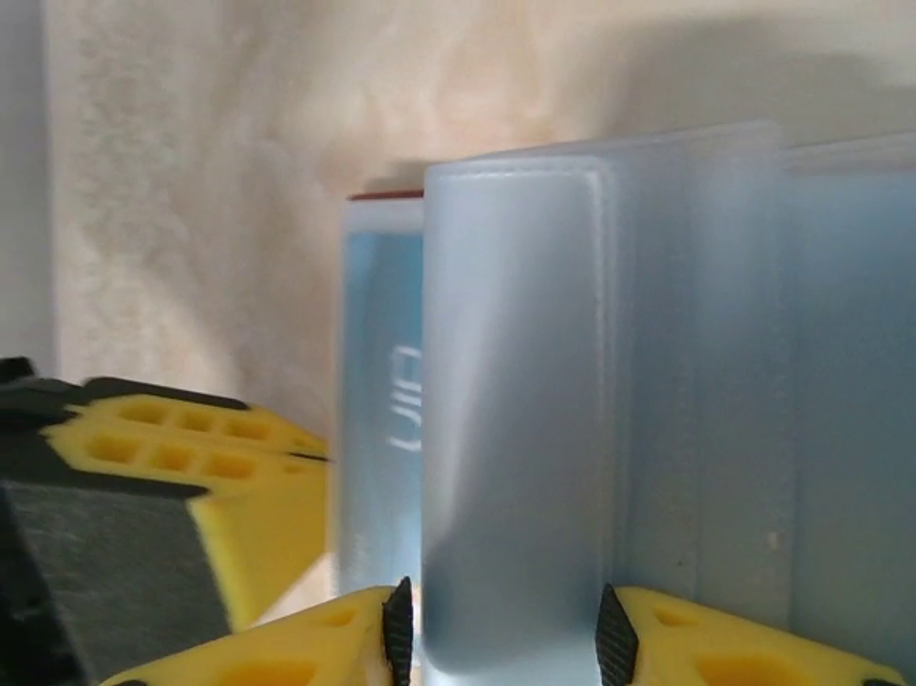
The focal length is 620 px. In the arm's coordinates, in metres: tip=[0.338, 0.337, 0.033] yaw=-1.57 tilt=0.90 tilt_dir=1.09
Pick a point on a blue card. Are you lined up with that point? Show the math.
Blue card: pixel (382, 456)
Spot straight below the gripper: (531, 606)
Gap right in the image ≈ -0.048 m
Gap up in the image ≈ 0.017 m
Image right, in the arm's axes = (cos(yaw), sin(yaw)) = (cos(-1.57), sin(-1.57)) = (0.001, -1.000)
Image up, in the arm's axes = (-sin(yaw), cos(yaw)) = (1.000, 0.001)
Move = gap right * image right + gap up * image up = -0.048 * (0.001, -1.000) + 0.017 * (1.000, 0.001) = (0.017, 0.048) m
New position = tip + move = (0.338, 0.337) + (0.017, 0.048) = (0.355, 0.385) m
Distance to move = sqrt(0.017^2 + 0.048^2) = 0.051 m
Lined up (within 0.02 m)? 0.051 >= 0.02, so no
